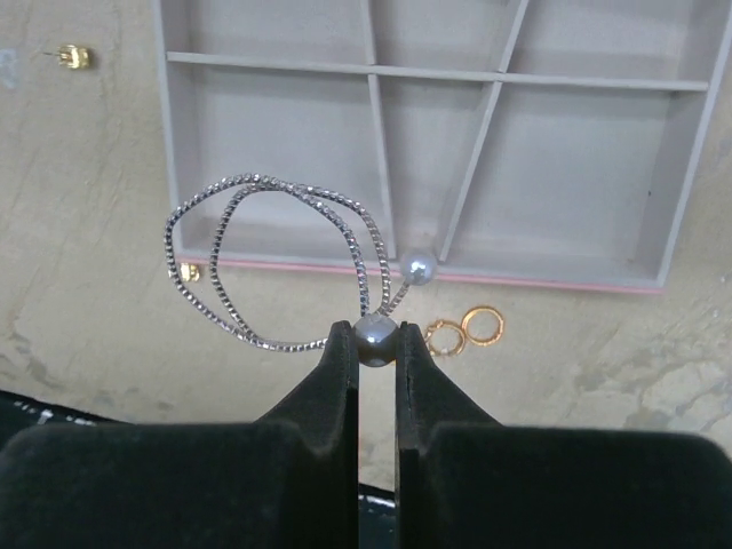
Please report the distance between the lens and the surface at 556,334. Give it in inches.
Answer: 10.1 inches or so.
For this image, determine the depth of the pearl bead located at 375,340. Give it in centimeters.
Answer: 12.8 centimeters, roughly.
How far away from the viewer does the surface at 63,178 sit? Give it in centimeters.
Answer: Looks like 25.0 centimeters.
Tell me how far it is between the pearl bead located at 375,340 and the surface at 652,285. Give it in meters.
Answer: Roughly 0.151 meters in a straight line.
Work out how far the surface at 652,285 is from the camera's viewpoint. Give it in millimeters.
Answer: Estimated at 214 millimeters.
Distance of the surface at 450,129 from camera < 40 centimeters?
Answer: yep
